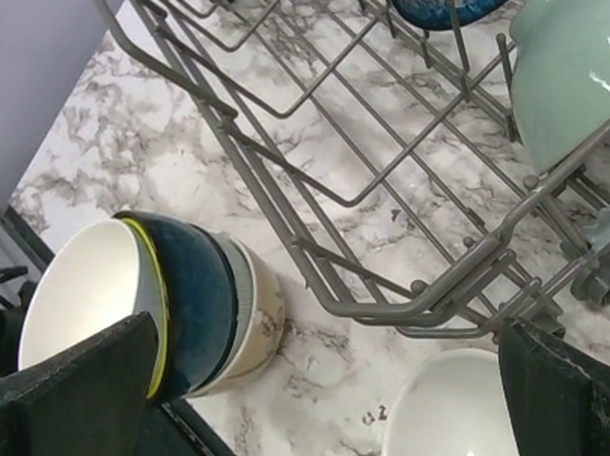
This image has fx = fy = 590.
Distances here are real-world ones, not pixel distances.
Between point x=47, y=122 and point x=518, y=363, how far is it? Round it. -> 79 cm
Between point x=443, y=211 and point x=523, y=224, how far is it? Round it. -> 6 cm
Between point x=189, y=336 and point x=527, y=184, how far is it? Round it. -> 22 cm
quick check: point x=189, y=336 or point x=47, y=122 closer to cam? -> point x=189, y=336
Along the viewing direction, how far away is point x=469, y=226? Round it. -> 38 cm
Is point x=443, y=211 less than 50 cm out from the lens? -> yes
